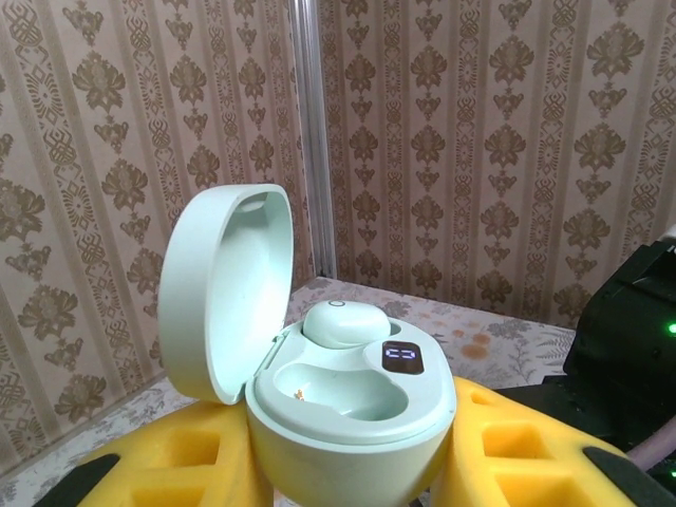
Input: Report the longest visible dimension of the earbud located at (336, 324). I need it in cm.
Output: Approx. 2.0 centimetres
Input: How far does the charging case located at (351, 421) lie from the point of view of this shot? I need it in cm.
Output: Approx. 6.4 centimetres
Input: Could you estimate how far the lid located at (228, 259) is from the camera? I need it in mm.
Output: Approx. 89 millimetres
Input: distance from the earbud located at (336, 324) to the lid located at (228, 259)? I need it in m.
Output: Approx. 0.028 metres
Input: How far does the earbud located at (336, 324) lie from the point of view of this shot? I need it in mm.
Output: Approx. 92 millimetres
